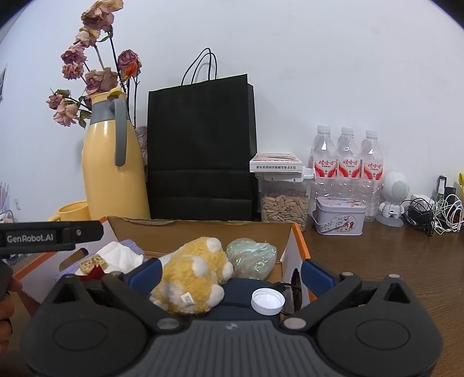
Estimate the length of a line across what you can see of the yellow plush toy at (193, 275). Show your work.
True size ≈ 5.8 cm
Edges: (165, 263), (223, 288)
Apparent size = √((223 - 165)² + (288 - 263)²) = 63 px
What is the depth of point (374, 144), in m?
0.426
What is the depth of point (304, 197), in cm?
41.5
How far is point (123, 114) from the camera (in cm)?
31.5
